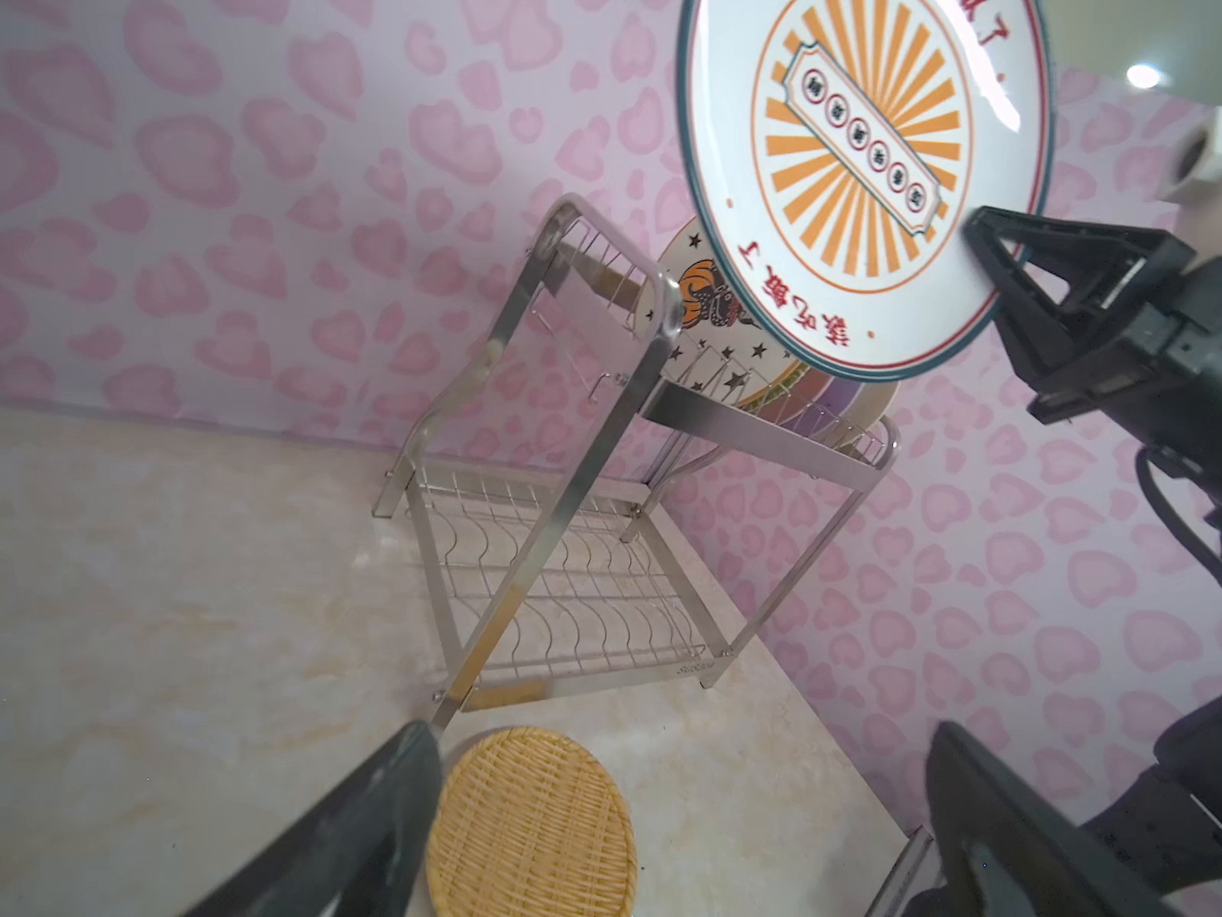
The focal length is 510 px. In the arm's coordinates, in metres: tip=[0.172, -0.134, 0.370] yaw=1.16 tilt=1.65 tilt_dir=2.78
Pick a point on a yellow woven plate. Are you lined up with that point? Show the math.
Yellow woven plate: pixel (531, 845)
Where the gripper would land, going straight down: below the image
Offset right in the image ≈ 0.090 m
Offset up in the image ≈ 0.209 m
Image right, in the arm's axes = (cos(yaw), sin(yaw)) = (cos(1.16), sin(1.16)) = (0.399, 0.917)
Image up, in the arm's axes = (-sin(yaw), cos(yaw)) = (-0.917, 0.399)
Move = offset right × image right + offset up × image up = 0.090 × (0.399, 0.917) + 0.209 × (-0.917, 0.399) = (-0.156, 0.166) m
Target = tip + move = (0.172, -0.134) + (-0.156, 0.166) = (0.016, 0.032) m
Length of the move = √((-0.156)² + 0.166²) = 0.228 m
Lined up (within 0.02 m)? 0.228 ≥ 0.02, so no
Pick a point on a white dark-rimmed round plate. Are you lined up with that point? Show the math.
White dark-rimmed round plate: pixel (867, 116)
Where the gripper would land, going straight down: below the image
Offset right in the image ≈ -0.003 m
Offset up in the image ≈ 0.192 m
Image right, in the arm's axes = (cos(yaw), sin(yaw)) = (cos(1.16), sin(1.16)) = (0.399, 0.917)
Image up, in the arm's axes = (-sin(yaw), cos(yaw)) = (-0.917, 0.399)
Move = offset right × image right + offset up × image up = -0.003 × (0.399, 0.917) + 0.192 × (-0.917, 0.399) = (-0.177, 0.074) m
Target = tip + move = (0.172, -0.134) + (-0.177, 0.074) = (-0.005, -0.060) m
Length of the move = √((-0.177)² + 0.074²) = 0.192 m
Lined up (within 0.02 m)? 0.192 ≥ 0.02, so no
